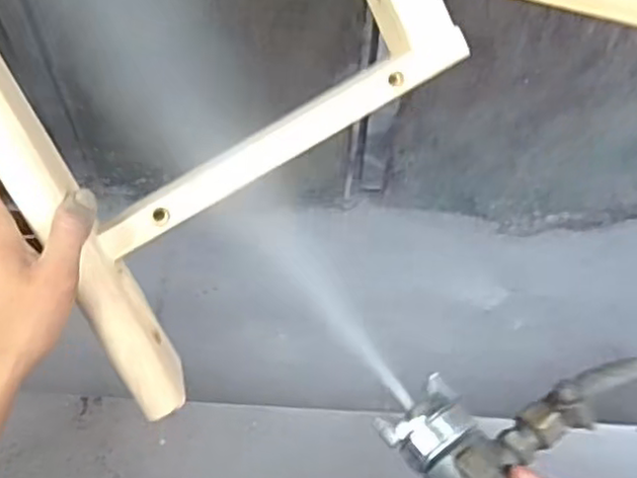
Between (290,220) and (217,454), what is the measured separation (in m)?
1.02

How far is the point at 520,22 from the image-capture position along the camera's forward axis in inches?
70.85

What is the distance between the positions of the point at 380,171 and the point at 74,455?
129.1 centimetres

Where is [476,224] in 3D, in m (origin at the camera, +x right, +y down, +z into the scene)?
(0.521, -0.062, 2.478)

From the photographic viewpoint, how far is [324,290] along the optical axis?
8.136 feet

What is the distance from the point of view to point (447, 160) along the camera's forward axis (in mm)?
2202

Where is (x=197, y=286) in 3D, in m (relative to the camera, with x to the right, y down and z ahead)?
(-0.433, 0.159, 2.354)

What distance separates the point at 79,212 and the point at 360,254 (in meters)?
2.10

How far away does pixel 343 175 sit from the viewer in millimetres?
2338

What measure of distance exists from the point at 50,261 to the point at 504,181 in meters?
2.06

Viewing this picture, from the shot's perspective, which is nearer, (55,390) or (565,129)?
(55,390)

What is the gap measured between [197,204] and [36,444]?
132.5 cm

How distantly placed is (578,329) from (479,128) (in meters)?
0.73

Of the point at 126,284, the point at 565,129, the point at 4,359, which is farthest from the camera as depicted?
the point at 565,129

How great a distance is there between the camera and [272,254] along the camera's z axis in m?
2.39

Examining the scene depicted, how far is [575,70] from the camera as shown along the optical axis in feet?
6.18

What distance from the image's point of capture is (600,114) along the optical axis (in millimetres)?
2019

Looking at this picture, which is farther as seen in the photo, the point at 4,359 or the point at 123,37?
the point at 123,37

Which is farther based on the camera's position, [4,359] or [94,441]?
[94,441]

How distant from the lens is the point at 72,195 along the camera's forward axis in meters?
0.40

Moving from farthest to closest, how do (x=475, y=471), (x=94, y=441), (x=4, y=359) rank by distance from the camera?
1. (x=94, y=441)
2. (x=4, y=359)
3. (x=475, y=471)

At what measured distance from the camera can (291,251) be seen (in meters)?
2.40

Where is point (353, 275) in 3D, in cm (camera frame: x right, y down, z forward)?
(10.5, 12.2, 248.0)
